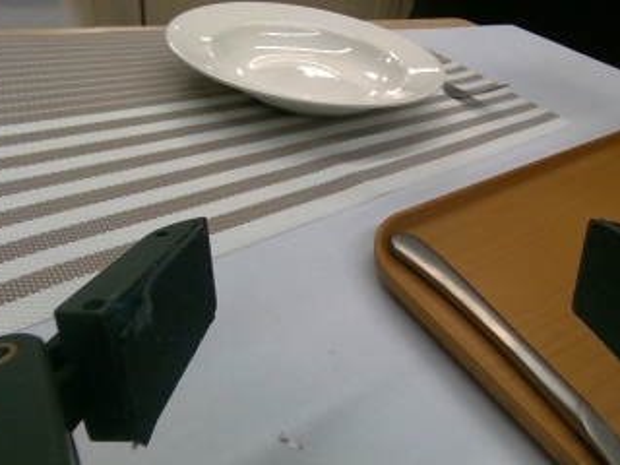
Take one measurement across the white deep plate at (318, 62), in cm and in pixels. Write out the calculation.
True size ≈ 19.9 cm
Edges: (166, 32), (438, 87)
Size in pixels = sqrt((438 - 166)^2 + (87 - 32)^2) = 278 px
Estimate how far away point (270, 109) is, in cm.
30.9
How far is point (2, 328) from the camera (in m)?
0.148
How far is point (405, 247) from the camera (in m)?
0.204
